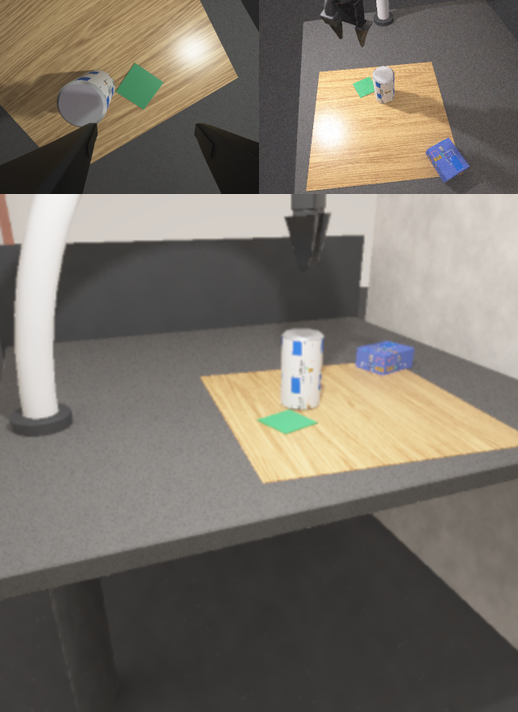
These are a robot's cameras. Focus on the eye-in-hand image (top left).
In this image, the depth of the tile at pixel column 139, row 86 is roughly thirteen inches.
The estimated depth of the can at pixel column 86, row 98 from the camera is eight inches.
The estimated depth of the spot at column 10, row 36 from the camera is twelve inches.
